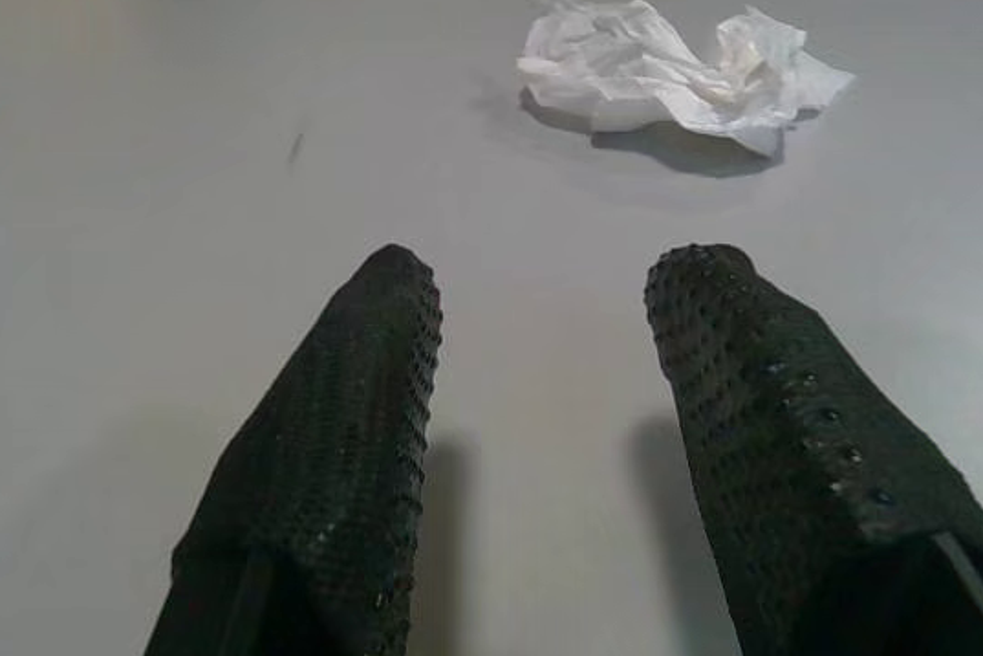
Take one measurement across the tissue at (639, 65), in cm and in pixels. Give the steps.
Actual span ~ 9.2 cm
Edges: (522, 49), (841, 94)
Span in pixels = sqrt((841 - 522)**2 + (94 - 49)**2) = 322 px
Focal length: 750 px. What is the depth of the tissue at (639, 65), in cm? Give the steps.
Distance from the camera = focal length * actual span / span in pixels = 750 * 9.2 / 322 = 21.4 cm
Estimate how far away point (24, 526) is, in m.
0.129
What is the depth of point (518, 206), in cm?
19.7
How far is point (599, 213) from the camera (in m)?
0.190
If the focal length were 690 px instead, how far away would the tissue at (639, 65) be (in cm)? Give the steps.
Distance from the camera = focal length * actual span / span in pixels = 690 * 9.2 / 322 = 19.7 cm
